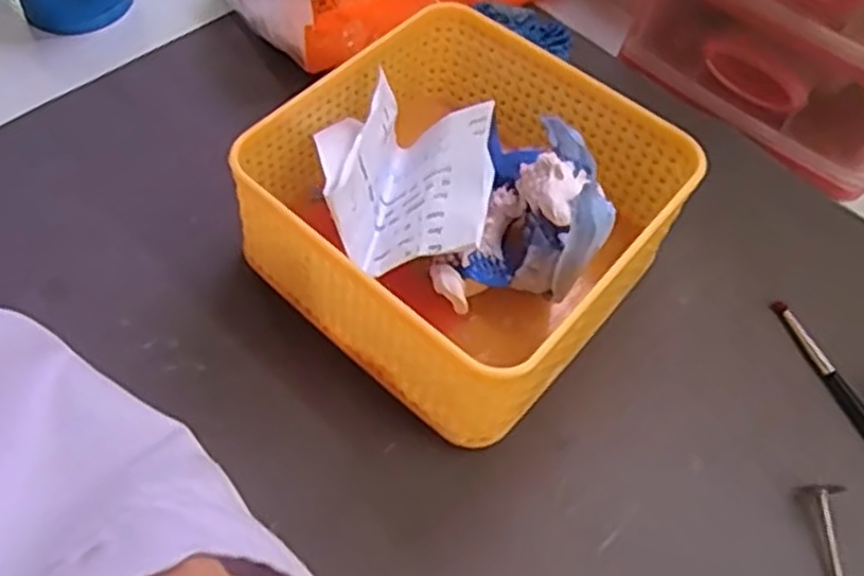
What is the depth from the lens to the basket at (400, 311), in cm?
30.7
